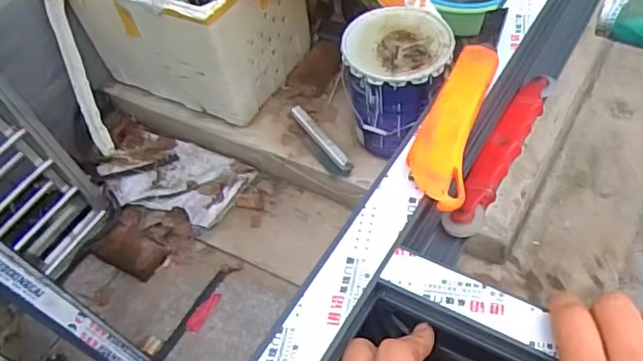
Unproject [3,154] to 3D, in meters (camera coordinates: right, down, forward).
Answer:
(-0.803, -0.059, 1.509)

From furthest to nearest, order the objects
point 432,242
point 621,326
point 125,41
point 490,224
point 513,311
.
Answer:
point 125,41 → point 490,224 → point 432,242 → point 513,311 → point 621,326

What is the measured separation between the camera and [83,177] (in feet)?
5.618

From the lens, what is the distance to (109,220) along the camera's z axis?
1.763m

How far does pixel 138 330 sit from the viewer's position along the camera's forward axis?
1540 millimetres

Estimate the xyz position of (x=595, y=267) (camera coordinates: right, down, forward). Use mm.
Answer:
(759, 240, 1477)

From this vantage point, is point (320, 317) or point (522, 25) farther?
point (522, 25)

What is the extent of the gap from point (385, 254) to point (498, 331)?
0.081 m

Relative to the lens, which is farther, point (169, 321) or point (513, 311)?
point (169, 321)

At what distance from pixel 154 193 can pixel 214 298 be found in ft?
1.369

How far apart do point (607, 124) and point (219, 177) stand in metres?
1.283

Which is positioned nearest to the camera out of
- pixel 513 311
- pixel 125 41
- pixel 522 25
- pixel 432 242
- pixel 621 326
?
pixel 621 326

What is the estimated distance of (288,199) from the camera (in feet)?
5.891

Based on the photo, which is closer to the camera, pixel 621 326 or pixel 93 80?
pixel 621 326

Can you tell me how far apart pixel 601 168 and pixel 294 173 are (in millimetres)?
958

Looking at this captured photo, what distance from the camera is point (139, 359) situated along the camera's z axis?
1.261 m

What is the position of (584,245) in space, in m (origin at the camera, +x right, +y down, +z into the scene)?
(0.747, 0.185, 1.524)

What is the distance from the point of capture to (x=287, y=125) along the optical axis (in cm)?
181.8

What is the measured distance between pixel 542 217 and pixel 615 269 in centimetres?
24.4

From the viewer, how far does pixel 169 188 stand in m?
1.840

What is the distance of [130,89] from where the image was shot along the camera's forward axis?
194.4cm

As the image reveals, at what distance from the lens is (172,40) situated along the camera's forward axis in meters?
1.690

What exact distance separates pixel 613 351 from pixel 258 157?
1558 mm
